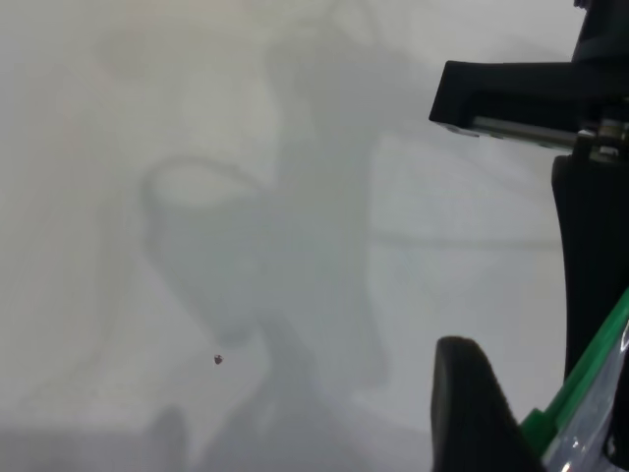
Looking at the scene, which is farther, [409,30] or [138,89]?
[409,30]

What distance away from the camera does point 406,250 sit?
37.6 centimetres

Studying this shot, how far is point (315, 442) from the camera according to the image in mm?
316

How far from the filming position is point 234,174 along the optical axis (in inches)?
13.51

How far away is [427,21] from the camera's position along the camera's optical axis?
430mm

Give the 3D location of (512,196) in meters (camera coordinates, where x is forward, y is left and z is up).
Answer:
(0.424, -0.134, 0.033)

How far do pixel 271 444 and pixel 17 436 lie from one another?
0.116 metres

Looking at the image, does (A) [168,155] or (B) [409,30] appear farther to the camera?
(B) [409,30]

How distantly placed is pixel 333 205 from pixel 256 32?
0.391 feet

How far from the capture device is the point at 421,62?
0.420m

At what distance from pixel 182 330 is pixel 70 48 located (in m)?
0.166

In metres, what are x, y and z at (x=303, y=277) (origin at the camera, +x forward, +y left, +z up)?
(0.341, 0.010, -0.020)

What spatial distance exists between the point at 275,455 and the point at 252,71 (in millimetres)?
223

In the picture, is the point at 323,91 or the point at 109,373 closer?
the point at 109,373

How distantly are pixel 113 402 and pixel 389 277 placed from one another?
17.0cm

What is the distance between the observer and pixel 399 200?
0.384 meters

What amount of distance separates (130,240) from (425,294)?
0.177 meters

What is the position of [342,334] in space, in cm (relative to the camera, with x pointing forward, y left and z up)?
(34.1, -1.2, -5.2)

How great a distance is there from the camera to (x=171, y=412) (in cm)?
29.2

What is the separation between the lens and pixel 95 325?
292 millimetres

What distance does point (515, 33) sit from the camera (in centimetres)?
46.4
